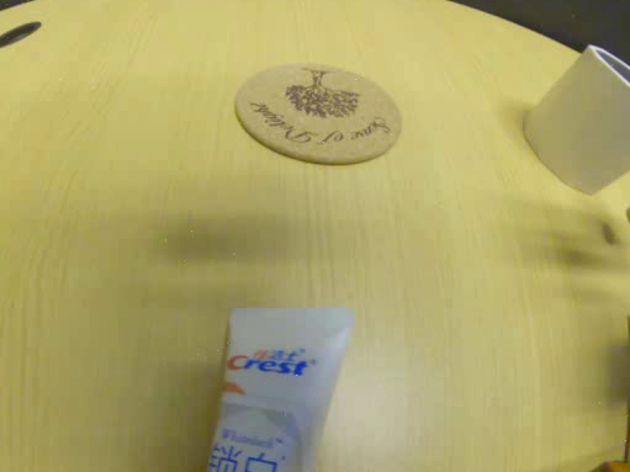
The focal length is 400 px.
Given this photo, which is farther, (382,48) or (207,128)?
(382,48)

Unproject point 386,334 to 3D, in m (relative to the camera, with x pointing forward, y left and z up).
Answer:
(0.162, -0.031, -0.046)

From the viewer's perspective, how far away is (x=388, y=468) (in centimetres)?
13.3

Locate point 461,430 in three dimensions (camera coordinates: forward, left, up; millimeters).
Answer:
(147, -69, -92)

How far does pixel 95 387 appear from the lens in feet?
0.421

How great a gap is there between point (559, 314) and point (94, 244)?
241 millimetres

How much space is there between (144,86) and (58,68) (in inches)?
3.54

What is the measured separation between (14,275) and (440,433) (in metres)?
0.212

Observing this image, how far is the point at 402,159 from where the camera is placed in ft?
0.703

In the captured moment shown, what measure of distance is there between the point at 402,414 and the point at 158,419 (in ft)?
0.330

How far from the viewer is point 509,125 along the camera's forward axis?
0.259 m

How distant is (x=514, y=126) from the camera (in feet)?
0.854

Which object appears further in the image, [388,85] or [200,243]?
[388,85]

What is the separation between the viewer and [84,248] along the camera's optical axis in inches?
6.20

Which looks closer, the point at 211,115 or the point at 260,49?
the point at 211,115

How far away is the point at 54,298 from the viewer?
0.471 feet

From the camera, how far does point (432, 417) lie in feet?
0.484
